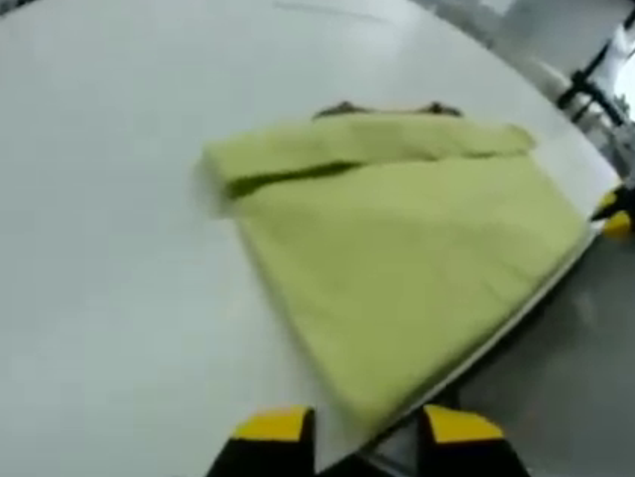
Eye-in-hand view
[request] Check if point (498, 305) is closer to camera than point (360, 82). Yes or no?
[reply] yes
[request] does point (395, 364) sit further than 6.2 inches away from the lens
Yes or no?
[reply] no
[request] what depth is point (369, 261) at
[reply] Approximately 6.3 inches.
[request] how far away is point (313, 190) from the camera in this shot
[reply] Roughly 7.2 inches.
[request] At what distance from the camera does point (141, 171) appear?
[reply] Roughly 6.7 inches from the viewpoint.
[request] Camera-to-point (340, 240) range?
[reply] 6.5 inches from the camera.
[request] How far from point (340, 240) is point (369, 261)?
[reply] Approximately 0.7 inches.
